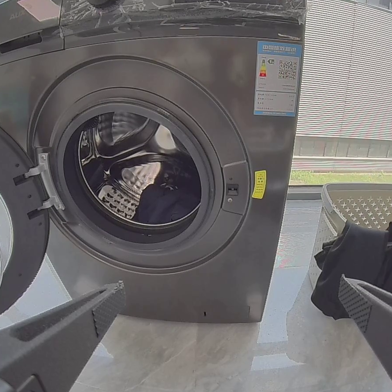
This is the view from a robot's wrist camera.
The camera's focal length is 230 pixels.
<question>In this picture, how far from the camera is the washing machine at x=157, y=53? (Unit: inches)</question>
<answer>12</answer>
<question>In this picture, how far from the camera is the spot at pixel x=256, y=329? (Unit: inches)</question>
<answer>24</answer>
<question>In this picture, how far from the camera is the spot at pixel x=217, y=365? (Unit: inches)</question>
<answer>21</answer>
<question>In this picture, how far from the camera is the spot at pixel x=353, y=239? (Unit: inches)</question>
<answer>17</answer>
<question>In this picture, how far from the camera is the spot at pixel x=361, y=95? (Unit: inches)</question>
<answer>37</answer>
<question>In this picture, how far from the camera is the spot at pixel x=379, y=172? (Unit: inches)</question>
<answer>46</answer>
